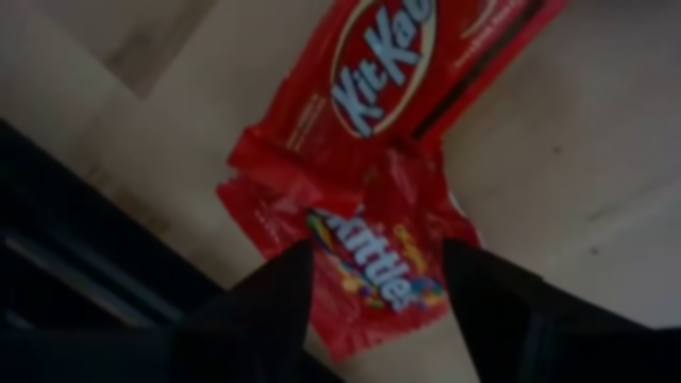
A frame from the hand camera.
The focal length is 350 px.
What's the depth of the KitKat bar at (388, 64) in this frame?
roughly 87 millimetres

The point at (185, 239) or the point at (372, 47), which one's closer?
the point at (372, 47)

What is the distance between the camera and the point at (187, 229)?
roughly 130 millimetres

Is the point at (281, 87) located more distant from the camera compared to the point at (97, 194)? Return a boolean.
false

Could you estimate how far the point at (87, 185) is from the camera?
roughly 122 millimetres

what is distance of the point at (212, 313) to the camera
roughly 63 millimetres

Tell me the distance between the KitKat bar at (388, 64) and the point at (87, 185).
roughly 113 millimetres

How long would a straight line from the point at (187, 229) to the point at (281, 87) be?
roughly 70 millimetres

